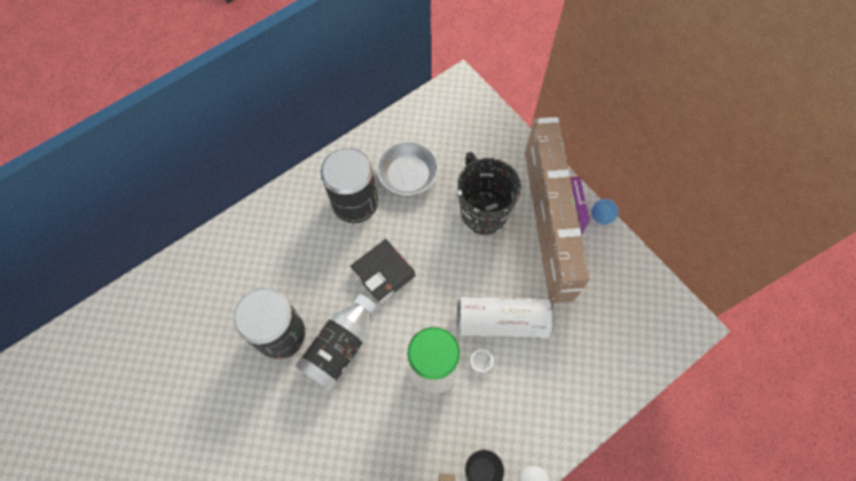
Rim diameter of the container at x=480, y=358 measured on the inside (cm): 2.6
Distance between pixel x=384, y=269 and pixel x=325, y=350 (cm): 15.0
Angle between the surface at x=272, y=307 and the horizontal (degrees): 0
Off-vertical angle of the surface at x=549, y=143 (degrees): 90
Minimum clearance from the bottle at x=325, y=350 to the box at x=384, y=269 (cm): 1.0
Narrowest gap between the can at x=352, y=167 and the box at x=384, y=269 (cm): 5.0
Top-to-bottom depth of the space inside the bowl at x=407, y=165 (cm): 1.9
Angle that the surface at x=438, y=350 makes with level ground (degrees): 0
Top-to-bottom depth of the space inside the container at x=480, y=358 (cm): 1.2
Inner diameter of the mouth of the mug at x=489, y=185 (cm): 8.4
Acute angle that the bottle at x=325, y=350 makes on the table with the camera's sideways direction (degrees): 57
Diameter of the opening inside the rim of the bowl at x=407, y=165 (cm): 9.3
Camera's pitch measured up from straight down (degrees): 23
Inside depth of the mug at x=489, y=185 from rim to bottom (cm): 8.9
